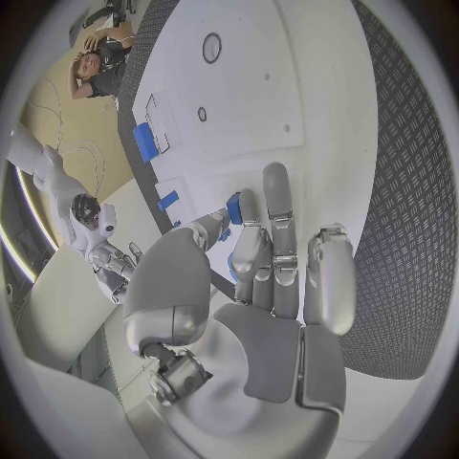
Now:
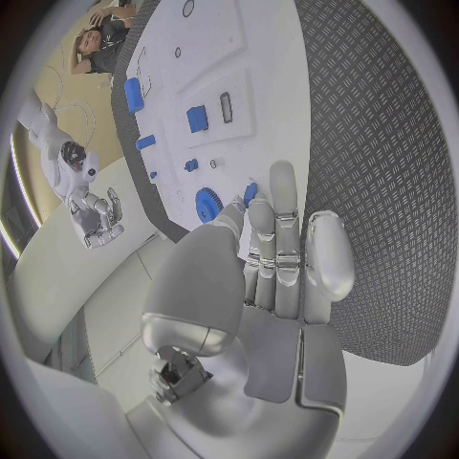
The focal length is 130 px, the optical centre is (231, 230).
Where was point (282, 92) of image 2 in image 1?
[339, 209]
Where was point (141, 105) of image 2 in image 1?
[156, 154]
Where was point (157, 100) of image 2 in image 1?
[176, 155]
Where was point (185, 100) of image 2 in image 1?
[215, 172]
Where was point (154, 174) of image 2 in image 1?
[178, 223]
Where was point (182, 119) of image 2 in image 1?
[212, 189]
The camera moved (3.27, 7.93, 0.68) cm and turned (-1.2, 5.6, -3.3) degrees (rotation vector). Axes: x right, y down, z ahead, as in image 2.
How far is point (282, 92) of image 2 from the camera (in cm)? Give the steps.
Same point in image 1: (339, 209)
Lens distortion: too large to triangulate
Depth by eye ≈ 7.7 cm
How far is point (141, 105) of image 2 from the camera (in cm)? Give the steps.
Same point in image 1: (156, 154)
Lens distortion: too large to triangulate
Depth by eye ≈ 18.1 cm
